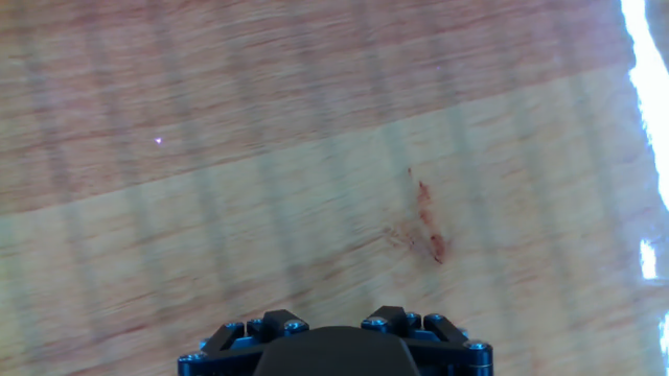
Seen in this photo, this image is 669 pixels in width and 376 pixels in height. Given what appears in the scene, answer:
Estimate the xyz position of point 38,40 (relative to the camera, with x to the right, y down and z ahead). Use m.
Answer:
(-0.183, -0.094, 0.287)

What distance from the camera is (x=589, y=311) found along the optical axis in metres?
0.296

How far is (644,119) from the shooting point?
11.75 inches

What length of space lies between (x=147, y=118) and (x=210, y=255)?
9.2 centimetres

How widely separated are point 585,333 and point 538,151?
0.117 m

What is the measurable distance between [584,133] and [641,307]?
0.378 feet

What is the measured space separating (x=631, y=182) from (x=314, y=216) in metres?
0.201

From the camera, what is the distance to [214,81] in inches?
11.43

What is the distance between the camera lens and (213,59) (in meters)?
0.291

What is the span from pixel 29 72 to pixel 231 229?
0.508 ft

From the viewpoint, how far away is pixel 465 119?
295 mm

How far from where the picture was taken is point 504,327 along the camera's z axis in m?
0.294

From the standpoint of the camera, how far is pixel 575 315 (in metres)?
0.295

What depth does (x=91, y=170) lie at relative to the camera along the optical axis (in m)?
0.287

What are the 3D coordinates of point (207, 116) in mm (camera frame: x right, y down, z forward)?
(-81, -48, 290)

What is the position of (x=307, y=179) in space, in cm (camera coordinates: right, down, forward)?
(-1.9, -1.0, 29.1)

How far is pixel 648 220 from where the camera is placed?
0.298 meters

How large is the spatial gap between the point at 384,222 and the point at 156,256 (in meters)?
0.140
